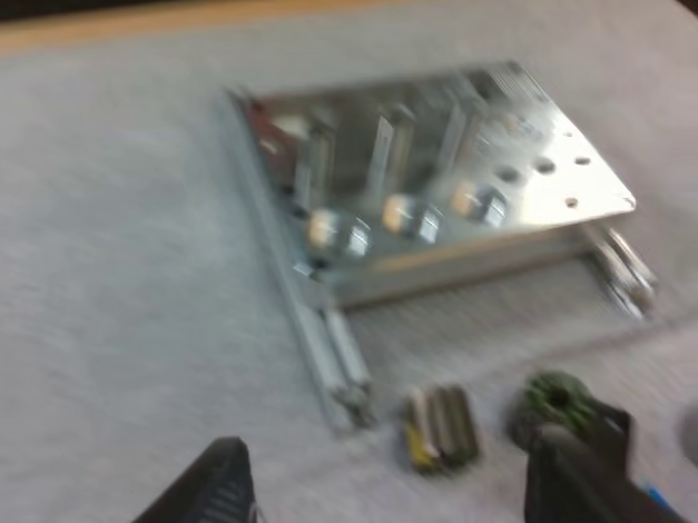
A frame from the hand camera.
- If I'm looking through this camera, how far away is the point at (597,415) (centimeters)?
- Around 39.7 cm
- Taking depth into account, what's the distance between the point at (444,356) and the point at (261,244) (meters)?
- Around 0.150 m
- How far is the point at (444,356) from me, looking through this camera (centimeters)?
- Around 42.8 cm
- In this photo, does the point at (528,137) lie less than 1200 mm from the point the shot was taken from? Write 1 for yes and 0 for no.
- 1
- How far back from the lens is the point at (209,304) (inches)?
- Around 17.3 in
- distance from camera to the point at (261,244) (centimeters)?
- Around 47.6 cm
